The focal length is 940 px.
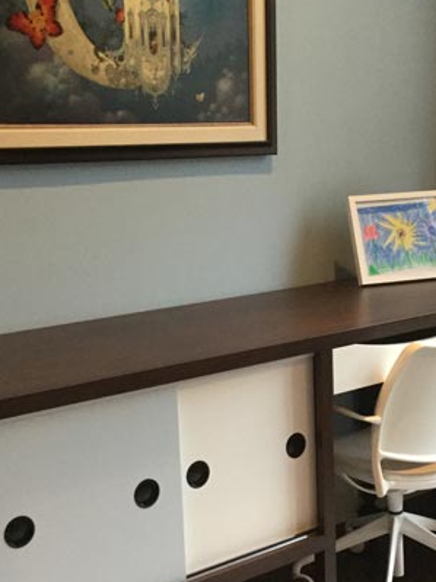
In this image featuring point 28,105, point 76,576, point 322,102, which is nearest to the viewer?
point 76,576

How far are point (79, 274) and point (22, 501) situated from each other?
0.76 m

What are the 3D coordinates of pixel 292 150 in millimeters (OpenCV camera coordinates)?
(216, -405, 2736)

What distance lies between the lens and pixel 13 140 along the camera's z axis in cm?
220

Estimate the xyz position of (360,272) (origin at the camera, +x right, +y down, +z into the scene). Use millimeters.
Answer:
(410, -54, 2698)

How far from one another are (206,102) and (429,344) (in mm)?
893

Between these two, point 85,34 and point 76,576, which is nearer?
point 76,576

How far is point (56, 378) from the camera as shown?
1762 millimetres

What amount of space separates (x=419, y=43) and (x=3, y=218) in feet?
5.01

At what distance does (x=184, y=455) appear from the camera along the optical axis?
76.6 inches

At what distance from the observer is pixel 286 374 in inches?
82.0

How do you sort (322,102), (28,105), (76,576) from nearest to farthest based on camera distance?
1. (76,576)
2. (28,105)
3. (322,102)

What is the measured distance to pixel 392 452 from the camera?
2.23 m

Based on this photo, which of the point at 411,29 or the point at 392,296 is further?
the point at 411,29

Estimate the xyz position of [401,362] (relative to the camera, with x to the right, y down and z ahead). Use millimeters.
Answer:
(416, 162, 2122)

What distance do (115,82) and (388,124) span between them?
100 cm

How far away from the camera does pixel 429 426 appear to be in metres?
2.24

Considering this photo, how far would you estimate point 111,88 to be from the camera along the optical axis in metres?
2.34

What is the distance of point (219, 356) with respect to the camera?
192 centimetres

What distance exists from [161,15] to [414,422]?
46.9 inches

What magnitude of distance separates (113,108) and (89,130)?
0.09 m

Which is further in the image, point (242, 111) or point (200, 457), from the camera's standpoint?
point (242, 111)

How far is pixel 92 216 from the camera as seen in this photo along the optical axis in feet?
7.75
